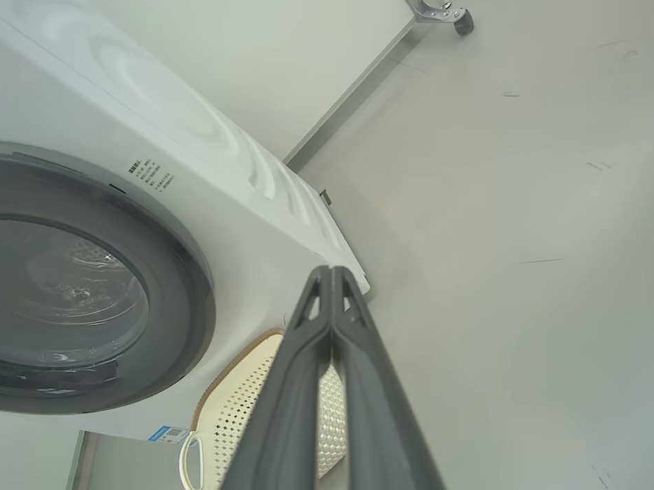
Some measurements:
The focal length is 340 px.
From where the picture was taken, the spot at pixel (556, 282) is about 446 mm away.
Weighing the spot at pixel (415, 114) against the spot at pixel (456, 314) for camera distance, the nearer is the spot at pixel (456, 314).
The distance from the spot at pixel (575, 73) to the spot at pixel (415, 114) is 331 mm.
The spot at pixel (575, 73) appears at a camera distance of 580 mm.
